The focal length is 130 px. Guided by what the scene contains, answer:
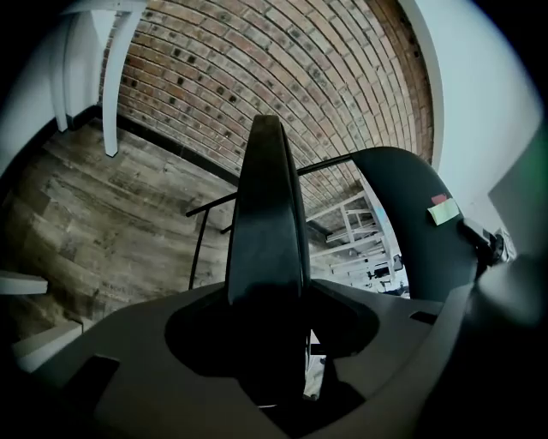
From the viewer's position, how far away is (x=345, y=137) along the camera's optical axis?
62.7cm

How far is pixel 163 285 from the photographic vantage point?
1.367 ft

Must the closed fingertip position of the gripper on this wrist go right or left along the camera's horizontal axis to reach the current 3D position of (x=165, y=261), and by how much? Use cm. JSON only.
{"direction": "left", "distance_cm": 49.1}

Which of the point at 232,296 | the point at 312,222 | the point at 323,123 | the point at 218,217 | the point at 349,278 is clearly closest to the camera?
the point at 232,296

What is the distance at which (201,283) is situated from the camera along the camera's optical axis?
539mm

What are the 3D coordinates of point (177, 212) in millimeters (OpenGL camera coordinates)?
(-499, 27, -587)

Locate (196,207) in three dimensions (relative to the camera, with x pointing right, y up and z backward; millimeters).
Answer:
(-436, 59, -672)

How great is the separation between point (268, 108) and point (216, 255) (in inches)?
31.42

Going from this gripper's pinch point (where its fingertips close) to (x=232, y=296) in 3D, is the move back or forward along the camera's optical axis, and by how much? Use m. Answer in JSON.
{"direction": "back", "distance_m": 0.023}

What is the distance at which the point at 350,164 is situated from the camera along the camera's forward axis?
0.785 m

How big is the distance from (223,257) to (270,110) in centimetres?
80.3

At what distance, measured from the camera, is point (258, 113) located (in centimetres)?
53.5

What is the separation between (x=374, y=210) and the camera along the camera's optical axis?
744mm

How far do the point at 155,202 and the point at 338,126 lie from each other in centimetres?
104.1

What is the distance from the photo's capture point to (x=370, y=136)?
1.965 ft

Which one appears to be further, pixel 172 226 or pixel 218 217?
pixel 218 217

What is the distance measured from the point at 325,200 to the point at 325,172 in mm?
327

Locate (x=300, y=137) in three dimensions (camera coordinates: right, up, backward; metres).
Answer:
(0.156, 0.446, -0.648)

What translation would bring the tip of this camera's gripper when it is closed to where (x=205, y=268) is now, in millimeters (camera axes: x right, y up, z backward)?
(-349, -205, -471)

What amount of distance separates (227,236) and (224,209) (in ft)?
0.574

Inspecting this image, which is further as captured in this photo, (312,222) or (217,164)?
(312,222)

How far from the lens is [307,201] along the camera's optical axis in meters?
1.145

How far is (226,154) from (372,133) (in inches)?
35.39

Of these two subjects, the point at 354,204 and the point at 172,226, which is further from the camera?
the point at 354,204

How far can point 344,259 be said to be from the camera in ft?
6.381

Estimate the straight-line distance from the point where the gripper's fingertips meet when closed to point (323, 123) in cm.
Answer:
76.3

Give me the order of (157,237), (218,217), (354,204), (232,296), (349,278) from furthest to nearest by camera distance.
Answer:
(349,278) → (354,204) → (218,217) → (157,237) → (232,296)
